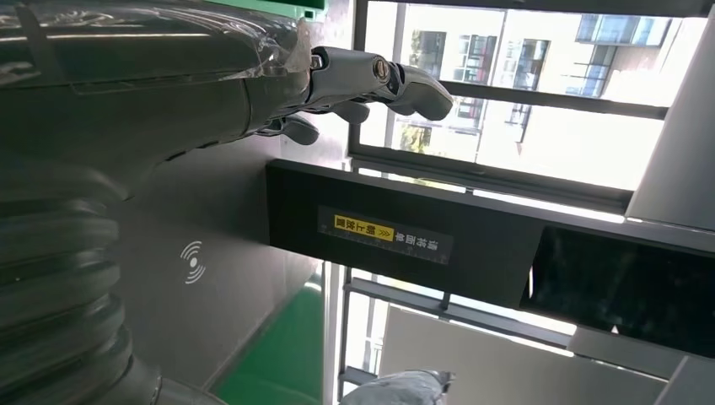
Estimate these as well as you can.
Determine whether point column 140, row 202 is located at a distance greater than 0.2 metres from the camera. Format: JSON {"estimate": true}
